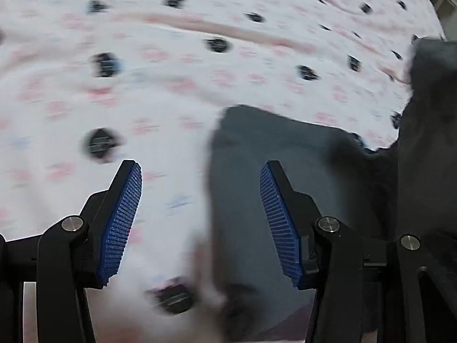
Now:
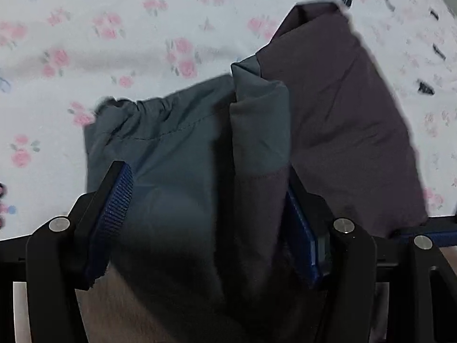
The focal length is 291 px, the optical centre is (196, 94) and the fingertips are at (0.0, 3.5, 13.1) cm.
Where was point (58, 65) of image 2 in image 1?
[184, 89]
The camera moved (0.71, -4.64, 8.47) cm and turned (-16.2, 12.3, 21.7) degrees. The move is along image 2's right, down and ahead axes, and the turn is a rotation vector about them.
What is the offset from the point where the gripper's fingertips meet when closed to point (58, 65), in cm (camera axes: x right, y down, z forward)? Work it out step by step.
In image 1: (184, 89)
Lens distortion: too large to triangulate
Depth ≈ 18.4 cm
Right of the camera ≈ -9.5 cm
Down from the camera ≈ -2.0 cm
Offset = (right, down, depth) - fingertips = (-9.5, -2.0, 18.4) - (0.0, 3.5, 13.1) = (-9.5, -5.5, 5.3) cm
Between the fingers? no
